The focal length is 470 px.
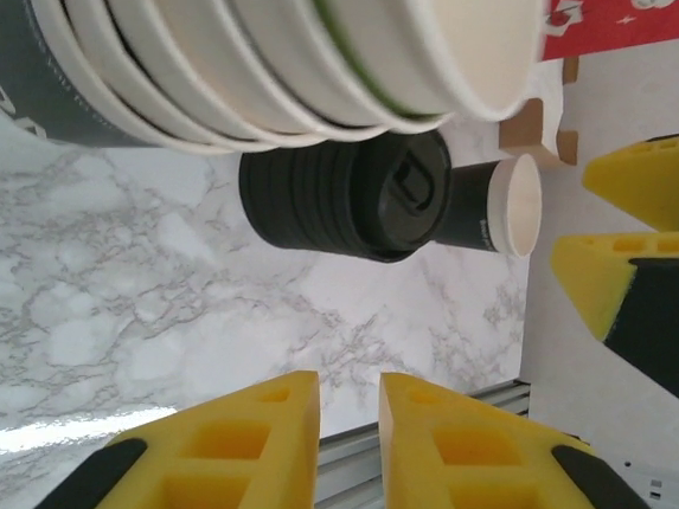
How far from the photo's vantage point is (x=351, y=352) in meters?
0.39

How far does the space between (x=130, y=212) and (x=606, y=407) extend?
775 mm

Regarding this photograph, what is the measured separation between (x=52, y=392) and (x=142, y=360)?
44 millimetres

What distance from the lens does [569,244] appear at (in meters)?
0.18

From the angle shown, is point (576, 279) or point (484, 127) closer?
point (576, 279)

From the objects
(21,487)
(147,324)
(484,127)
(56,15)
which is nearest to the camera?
(56,15)

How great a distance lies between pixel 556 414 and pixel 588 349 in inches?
4.93

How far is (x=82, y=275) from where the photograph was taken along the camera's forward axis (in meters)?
0.22

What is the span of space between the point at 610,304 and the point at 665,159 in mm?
120

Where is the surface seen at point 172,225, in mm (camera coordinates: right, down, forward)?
(-91, -16, 255)

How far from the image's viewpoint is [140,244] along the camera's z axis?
24.2 cm

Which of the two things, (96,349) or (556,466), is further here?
(96,349)

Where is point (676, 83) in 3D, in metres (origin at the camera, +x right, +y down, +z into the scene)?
(0.538, -0.274, 0.723)

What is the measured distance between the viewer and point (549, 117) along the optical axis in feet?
2.36

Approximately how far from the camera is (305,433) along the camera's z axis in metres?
0.07

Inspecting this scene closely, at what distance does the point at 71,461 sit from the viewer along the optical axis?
0.22 m

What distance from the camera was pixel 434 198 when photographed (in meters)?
0.27

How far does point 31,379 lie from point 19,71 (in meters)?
0.13

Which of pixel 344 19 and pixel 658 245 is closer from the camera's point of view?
pixel 344 19

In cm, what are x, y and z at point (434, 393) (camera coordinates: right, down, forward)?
(1.6, 2.4, 8.0)

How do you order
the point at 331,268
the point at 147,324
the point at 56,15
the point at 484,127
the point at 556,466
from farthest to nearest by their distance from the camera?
the point at 484,127 > the point at 331,268 > the point at 147,324 > the point at 56,15 > the point at 556,466

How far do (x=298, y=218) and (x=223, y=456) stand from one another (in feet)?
0.65

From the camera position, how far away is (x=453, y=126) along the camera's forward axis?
0.52 m
